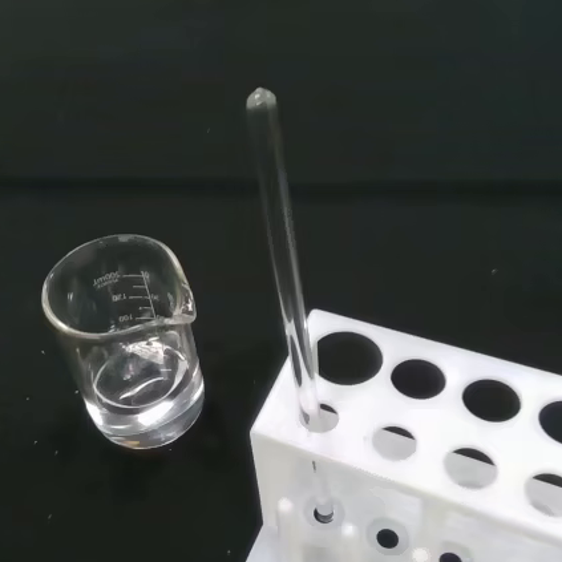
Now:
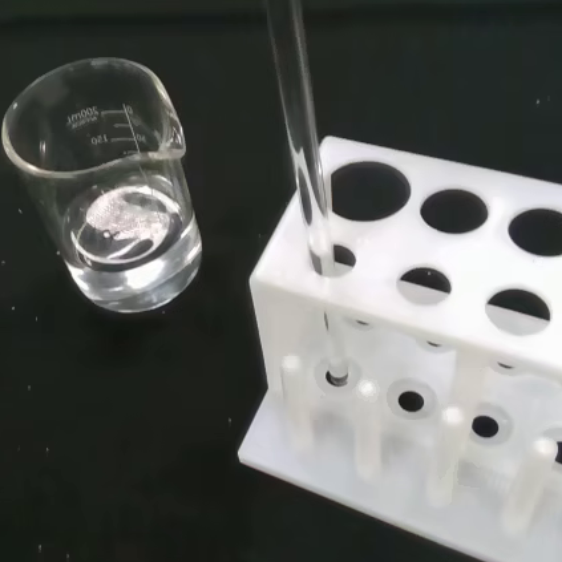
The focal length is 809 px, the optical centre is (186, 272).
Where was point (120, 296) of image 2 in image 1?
[133, 434]
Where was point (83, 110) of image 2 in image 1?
[107, 274]
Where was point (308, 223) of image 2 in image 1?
[299, 385]
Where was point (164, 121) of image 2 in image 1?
[177, 290]
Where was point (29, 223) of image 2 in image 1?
[51, 363]
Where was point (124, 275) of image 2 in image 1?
[136, 417]
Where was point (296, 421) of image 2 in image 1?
[288, 555]
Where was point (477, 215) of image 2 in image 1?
[437, 383]
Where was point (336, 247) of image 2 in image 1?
[322, 406]
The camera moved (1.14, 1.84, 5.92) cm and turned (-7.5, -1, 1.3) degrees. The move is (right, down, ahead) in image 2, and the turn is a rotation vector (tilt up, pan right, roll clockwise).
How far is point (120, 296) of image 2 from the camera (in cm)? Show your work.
Same point in image 1: (133, 434)
Lens distortion: small
Corrected for the turn = (133, 434) rotated by (7.5, 1, -1.3) degrees = (150, 327)
Parallax in y = 327 − 296 = 31 px
Pixels from centre = 327 − 272 = 55 px
Depth = (focal length × move down − pixels from centre × move ahead) ÷ parallax = (809 × 1.84 − 55 × 5.92) ÷ 31 = (1488.56 − 325.6) ÷ 31 = 1162.96 ÷ 31 = 37.5 cm
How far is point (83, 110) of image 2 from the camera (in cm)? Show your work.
Same point in image 1: (107, 274)
Lens distortion: small
Corrected for the turn = (107, 274) rotated by (7.5, 1, -1.3) degrees = (120, 169)
Parallax in y = 169 − 110 = 59 px
Pixels from centre = 169 − 272 = -103 px
Depth = (focal length × move down − pixels from centre × move ahead) ÷ parallax = (809 × 1.84 − (-103) × 5.92) ÷ 59 = (1488.56 − (-609.76)) ÷ 59 = 2098.32 ÷ 59 = 35.6 cm
